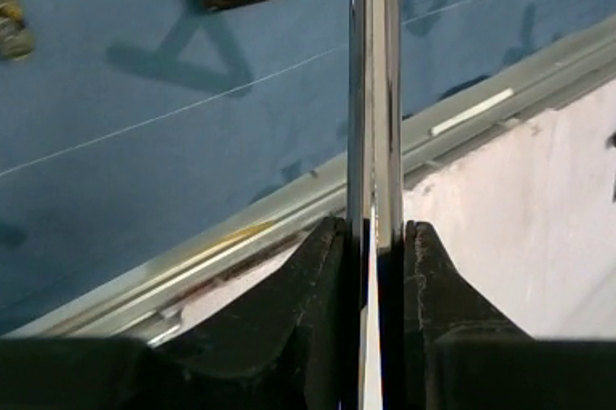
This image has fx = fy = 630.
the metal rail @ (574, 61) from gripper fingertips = 32.5 cm.
